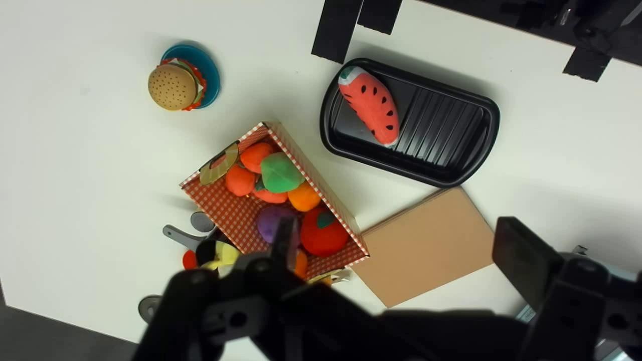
what depth is the toy burger near (183, 83) at
Measure in centimeters.
=> roughly 52.8 centimetres
What gripper opening do I need for the watermelon slice near (364, 92) in centimeters?
=> roughly 5.6 centimetres
How far should the jaws open to grab the toy burger near (183, 83) in centimeters?
=> roughly 9.8 centimetres
How far do you reckon the black tray near (449, 118) is from the toy burger near (183, 83) in centimeters?
=> roughly 39.2 centimetres
